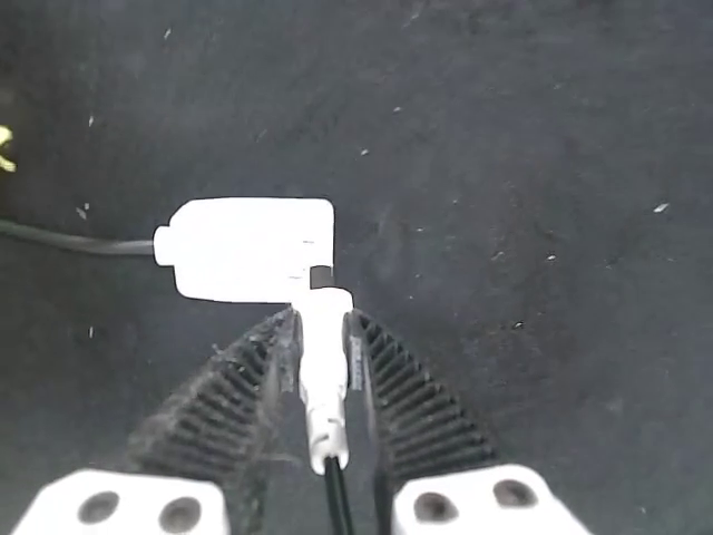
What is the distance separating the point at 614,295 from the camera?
18.8 cm

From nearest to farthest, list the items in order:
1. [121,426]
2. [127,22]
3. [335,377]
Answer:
1. [335,377]
2. [127,22]
3. [121,426]

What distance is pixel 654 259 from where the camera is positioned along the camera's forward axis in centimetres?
18.4

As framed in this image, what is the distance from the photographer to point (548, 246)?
0.179 meters

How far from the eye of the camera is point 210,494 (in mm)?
74

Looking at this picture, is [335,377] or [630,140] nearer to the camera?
[335,377]

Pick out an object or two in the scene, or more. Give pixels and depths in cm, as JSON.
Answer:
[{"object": "white socket block", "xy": [251, 251], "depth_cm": 15.9}, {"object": "small white plug", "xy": [326, 347], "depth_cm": 12.3}]

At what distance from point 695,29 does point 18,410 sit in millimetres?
266

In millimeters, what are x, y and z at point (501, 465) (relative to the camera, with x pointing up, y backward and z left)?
(-33, -82, -24)

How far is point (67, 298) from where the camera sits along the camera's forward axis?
0.176 meters

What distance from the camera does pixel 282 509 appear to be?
0.707 ft

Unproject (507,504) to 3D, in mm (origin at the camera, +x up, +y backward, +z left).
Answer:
(-36, -75, -23)

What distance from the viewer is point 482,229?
0.175m

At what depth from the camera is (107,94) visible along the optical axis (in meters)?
0.151

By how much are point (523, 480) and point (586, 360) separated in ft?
0.456

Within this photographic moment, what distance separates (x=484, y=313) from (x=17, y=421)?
181 millimetres

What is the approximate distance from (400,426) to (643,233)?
13.6 centimetres

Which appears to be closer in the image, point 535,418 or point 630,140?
point 630,140
